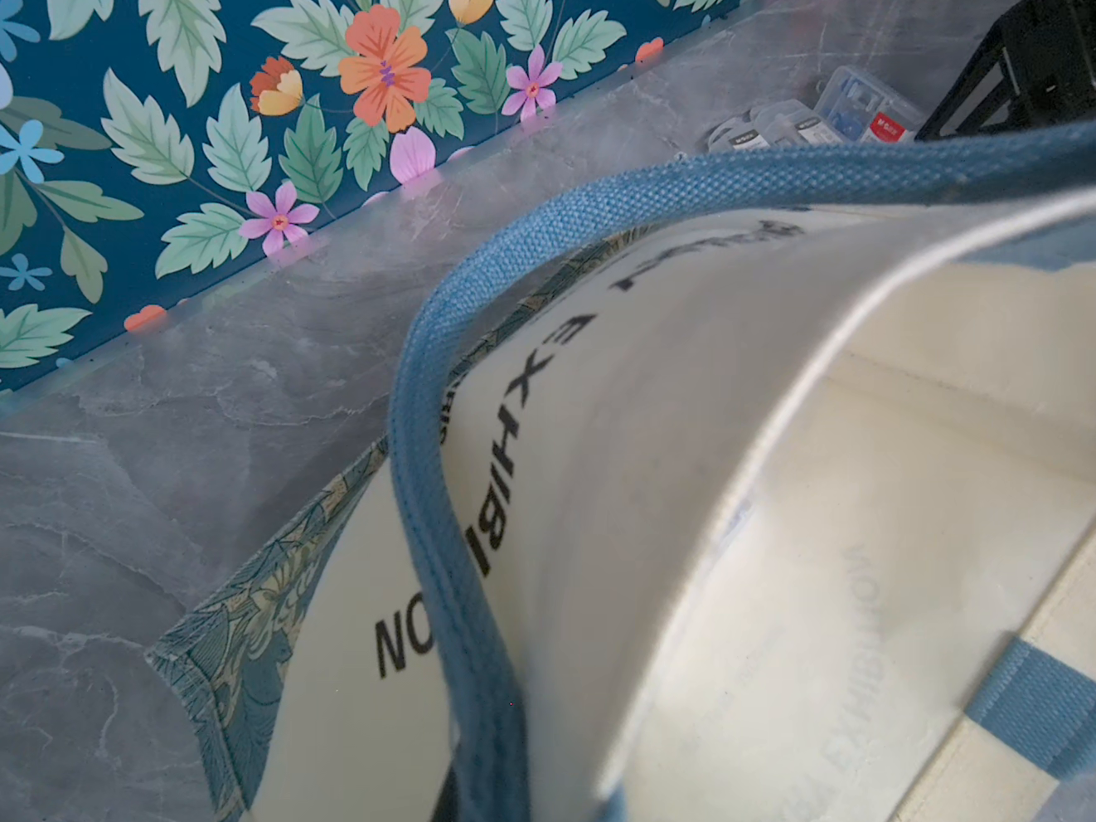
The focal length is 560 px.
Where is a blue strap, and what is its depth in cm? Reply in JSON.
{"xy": [1061, 720], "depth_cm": 21.9}
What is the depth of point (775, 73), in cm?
50.2
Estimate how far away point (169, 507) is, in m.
0.371
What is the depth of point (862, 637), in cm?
24.0
